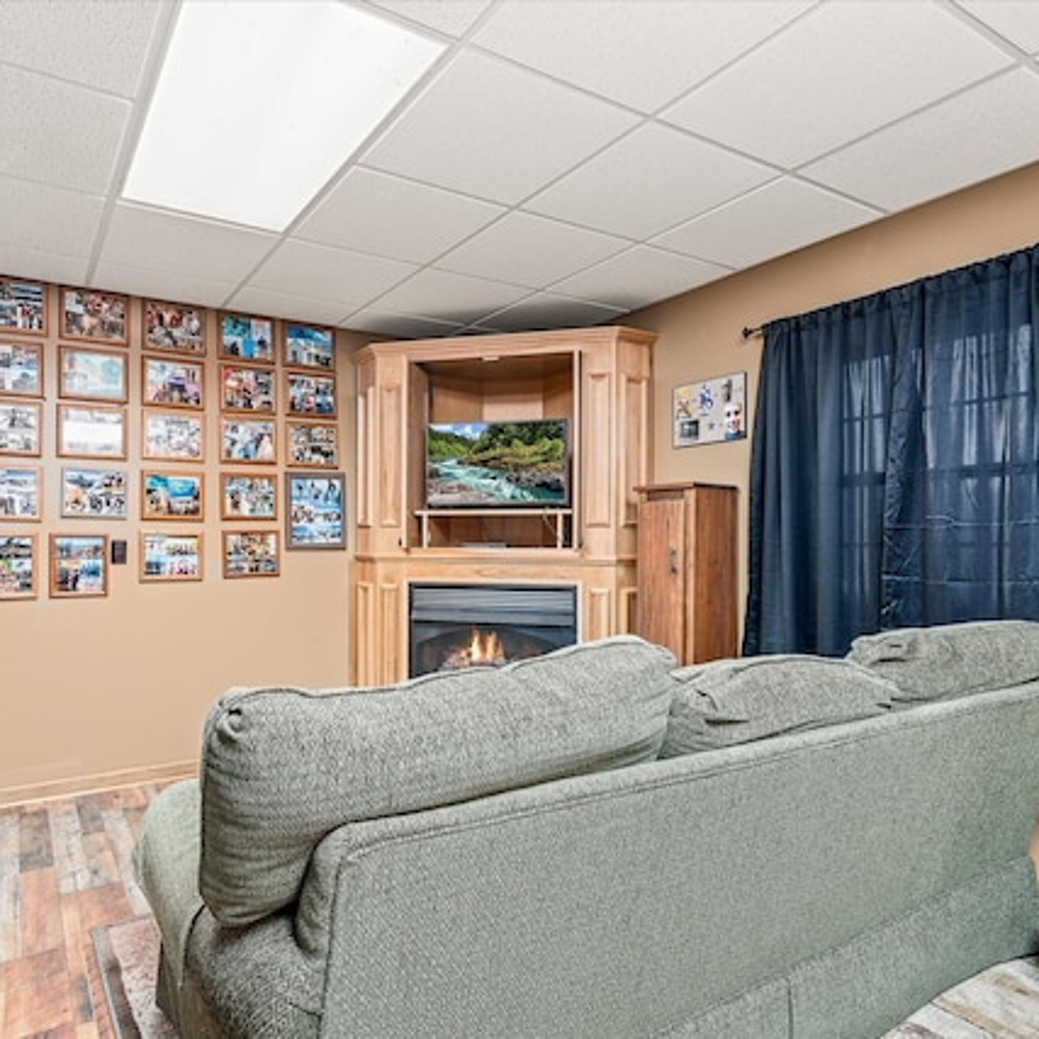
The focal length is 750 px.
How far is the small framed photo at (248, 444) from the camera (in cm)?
411.7
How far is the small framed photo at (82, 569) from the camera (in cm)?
366.4
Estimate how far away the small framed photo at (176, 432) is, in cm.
389.8
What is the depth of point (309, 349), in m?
4.30
